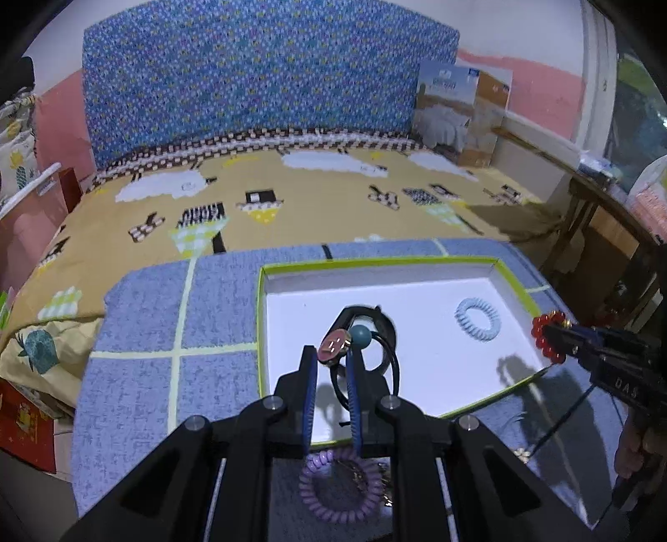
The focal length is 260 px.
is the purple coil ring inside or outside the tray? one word Outside
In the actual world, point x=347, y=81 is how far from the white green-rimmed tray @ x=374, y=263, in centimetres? Close to 120.0 cm.
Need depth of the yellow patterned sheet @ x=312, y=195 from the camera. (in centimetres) It's about 57.3 cm away.
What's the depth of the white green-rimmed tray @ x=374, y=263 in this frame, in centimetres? The white green-rimmed tray @ x=374, y=263 sits about 24.5 cm away.
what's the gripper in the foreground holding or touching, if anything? black hair ties with round beads
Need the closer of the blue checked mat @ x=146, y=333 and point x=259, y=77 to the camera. Closer: the blue checked mat @ x=146, y=333
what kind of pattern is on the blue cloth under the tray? It has pale lines crossing to form large squares.
